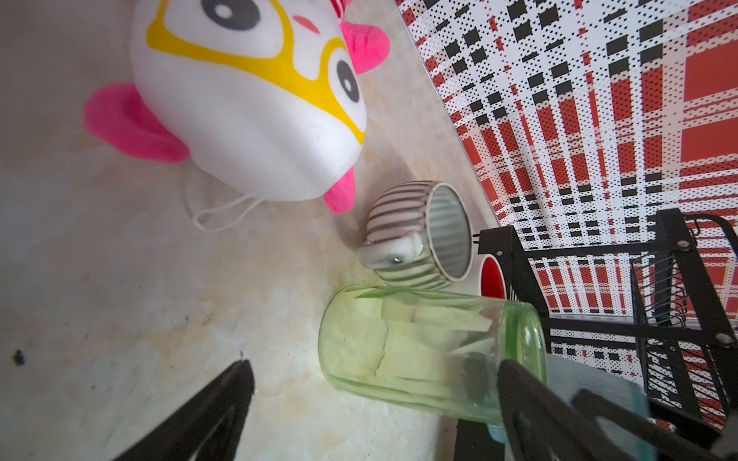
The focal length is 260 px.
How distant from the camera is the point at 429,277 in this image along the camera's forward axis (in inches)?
8.14

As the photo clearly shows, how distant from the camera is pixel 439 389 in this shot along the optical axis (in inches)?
5.58

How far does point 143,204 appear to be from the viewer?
5.22 inches

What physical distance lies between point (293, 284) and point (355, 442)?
5.33 inches

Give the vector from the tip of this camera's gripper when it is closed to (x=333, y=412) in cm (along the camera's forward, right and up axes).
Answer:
(10.6, -3.1, -8.4)

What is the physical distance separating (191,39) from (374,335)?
0.169m

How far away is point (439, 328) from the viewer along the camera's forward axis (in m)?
0.149

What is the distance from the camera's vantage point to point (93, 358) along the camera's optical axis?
113mm

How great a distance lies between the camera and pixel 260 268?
0.174 m

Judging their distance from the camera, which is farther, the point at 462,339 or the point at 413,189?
the point at 413,189

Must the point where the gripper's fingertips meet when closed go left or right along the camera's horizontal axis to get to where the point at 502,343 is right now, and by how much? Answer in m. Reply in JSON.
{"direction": "right", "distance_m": 0.064}

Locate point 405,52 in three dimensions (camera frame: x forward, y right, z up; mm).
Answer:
(374, 47, 238)

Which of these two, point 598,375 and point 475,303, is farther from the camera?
point 598,375

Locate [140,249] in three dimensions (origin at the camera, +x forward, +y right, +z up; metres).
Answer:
(0.130, -0.116, -0.010)

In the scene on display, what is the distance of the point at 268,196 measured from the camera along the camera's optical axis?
139mm

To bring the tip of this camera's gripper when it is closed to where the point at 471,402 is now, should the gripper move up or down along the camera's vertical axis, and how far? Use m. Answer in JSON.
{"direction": "down", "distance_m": 0.033}

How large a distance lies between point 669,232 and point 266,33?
1.392 ft

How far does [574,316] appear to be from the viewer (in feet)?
2.861

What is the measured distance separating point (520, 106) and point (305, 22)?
47.9 centimetres

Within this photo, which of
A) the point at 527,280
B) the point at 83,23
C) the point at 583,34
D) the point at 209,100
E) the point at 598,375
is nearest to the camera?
the point at 209,100

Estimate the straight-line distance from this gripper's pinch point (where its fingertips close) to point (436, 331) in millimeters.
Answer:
65

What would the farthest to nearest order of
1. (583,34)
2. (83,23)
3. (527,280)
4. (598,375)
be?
(527,280)
(583,34)
(598,375)
(83,23)

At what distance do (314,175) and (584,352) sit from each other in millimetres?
1039

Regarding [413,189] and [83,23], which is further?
[413,189]

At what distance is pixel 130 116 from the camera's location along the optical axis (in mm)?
107

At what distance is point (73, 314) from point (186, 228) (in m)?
0.054

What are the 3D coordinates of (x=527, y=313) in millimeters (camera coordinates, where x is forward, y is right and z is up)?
(141, 84, -44)
